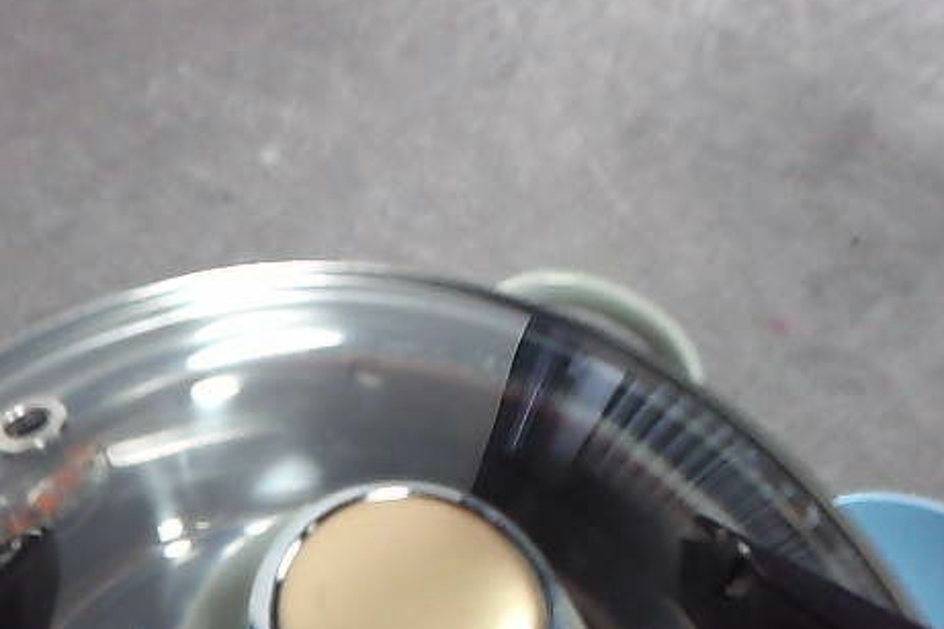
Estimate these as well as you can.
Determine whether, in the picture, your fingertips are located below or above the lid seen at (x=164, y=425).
Below
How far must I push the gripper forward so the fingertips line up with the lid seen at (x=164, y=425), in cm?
Roughly 9.2 cm
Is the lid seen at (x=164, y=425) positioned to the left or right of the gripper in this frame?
Left
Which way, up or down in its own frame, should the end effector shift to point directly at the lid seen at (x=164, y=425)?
Down
